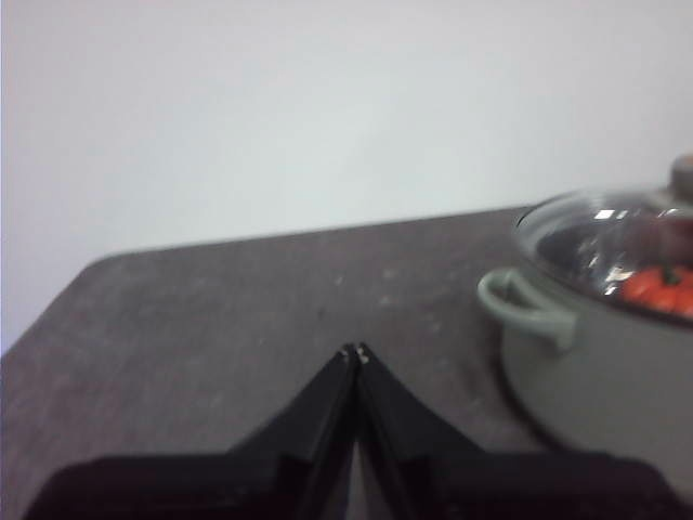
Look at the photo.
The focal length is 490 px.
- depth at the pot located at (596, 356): 28.6 cm
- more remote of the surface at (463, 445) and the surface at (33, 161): The surface at (33, 161)
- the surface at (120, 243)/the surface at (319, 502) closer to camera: The surface at (319, 502)
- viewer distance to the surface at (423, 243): 73.2 cm
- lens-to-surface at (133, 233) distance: 78.3 cm
